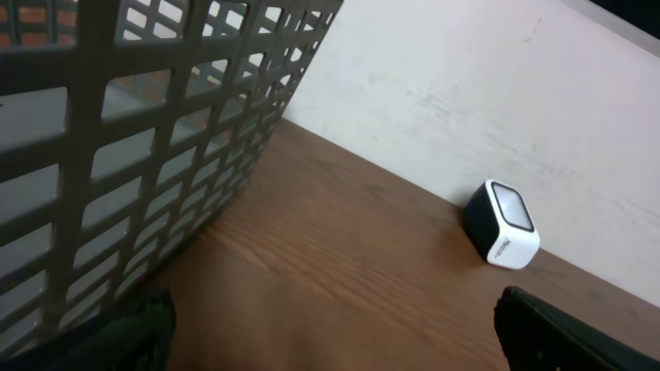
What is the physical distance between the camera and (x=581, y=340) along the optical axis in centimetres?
6.5

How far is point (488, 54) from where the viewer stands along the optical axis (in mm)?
511

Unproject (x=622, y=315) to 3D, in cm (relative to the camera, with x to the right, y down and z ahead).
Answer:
(49.0, 21.9, 55.8)

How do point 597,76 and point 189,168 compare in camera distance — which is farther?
point 597,76

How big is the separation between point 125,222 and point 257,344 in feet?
0.505

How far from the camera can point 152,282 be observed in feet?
0.847

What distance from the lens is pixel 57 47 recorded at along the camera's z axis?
7.1 cm

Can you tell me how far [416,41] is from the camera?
0.518m

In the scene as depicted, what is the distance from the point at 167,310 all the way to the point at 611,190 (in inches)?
28.92

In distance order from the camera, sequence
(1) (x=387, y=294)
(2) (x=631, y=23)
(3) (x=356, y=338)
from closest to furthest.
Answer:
(3) (x=356, y=338) → (1) (x=387, y=294) → (2) (x=631, y=23)

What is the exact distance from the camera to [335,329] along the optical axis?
29.7 centimetres

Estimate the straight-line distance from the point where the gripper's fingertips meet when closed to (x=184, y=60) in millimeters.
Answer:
94

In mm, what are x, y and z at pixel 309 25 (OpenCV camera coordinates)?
(-14, -106, 220)

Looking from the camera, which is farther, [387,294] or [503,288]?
[503,288]

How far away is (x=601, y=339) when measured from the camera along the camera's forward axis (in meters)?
0.064

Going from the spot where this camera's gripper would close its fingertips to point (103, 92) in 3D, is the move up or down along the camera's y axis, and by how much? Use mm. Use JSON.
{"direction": "up", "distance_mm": 59}

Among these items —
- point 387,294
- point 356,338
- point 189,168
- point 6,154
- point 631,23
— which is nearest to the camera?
point 6,154

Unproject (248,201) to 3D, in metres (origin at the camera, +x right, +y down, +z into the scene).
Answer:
(-0.096, 0.018, 0.386)

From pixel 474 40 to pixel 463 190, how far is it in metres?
0.263

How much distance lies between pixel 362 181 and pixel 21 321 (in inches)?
18.06

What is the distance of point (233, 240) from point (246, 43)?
0.222 metres

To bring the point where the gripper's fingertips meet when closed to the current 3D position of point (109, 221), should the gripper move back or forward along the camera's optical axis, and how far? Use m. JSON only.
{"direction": "forward", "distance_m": 0.040}

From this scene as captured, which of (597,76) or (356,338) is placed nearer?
(356,338)

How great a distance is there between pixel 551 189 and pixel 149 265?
25.54 inches

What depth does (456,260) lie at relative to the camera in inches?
18.75

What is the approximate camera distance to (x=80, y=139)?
0.304 feet

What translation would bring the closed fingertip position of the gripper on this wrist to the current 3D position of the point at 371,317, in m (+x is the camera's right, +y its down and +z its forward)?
(0.040, 0.095, 0.230)
